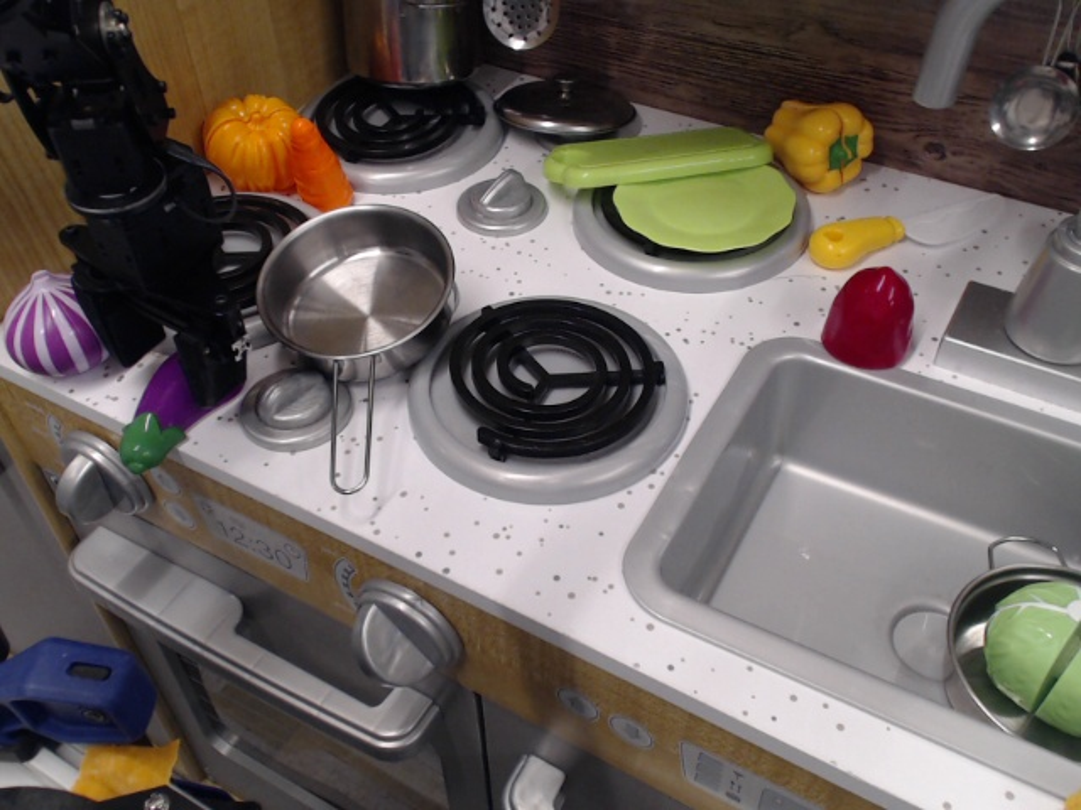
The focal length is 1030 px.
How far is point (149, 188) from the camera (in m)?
0.414
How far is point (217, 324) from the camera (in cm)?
44.6
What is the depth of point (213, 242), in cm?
46.1
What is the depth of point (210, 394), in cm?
46.8
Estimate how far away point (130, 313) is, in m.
0.491
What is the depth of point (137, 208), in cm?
40.9
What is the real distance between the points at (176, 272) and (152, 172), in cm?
4.6
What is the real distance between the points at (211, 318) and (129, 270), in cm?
3.9
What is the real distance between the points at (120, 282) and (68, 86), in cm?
8.3
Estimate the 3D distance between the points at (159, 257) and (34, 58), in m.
0.105
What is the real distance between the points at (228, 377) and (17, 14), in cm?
20.2
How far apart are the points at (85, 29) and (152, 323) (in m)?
0.187
